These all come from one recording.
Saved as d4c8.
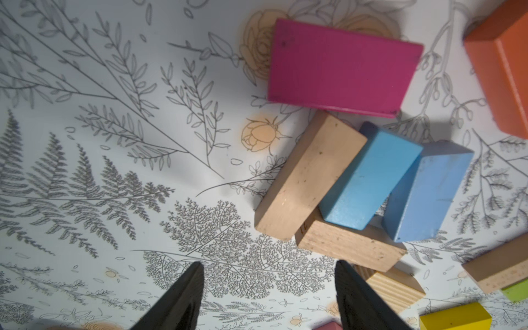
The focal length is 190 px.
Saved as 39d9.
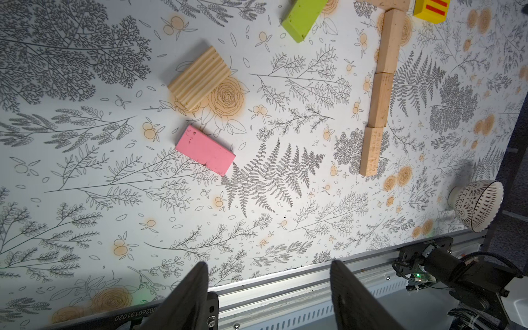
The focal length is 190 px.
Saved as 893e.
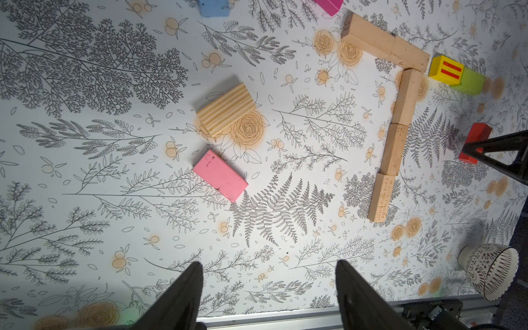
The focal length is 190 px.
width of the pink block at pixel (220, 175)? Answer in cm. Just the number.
3.1
